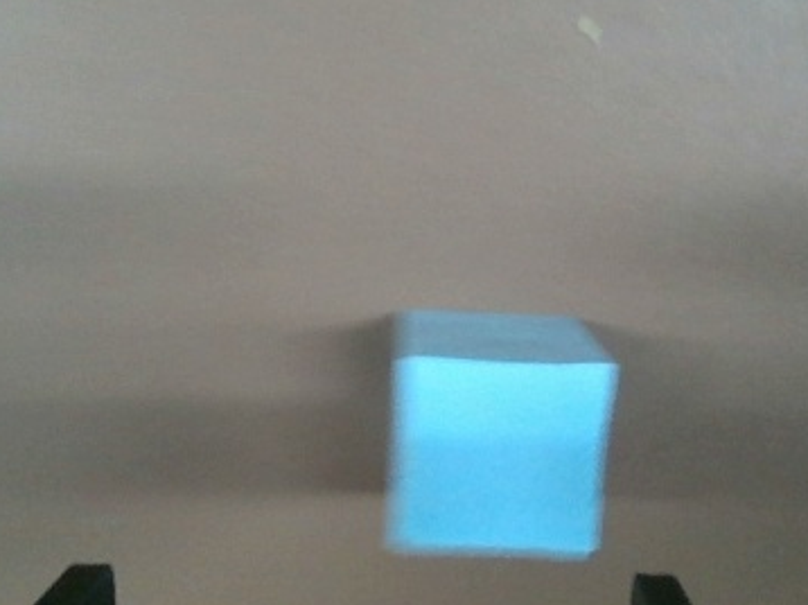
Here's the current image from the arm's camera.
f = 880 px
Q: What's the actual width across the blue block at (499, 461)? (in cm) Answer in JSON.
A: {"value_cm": 6.3}
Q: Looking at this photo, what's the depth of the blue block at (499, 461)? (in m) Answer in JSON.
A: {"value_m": 0.252}
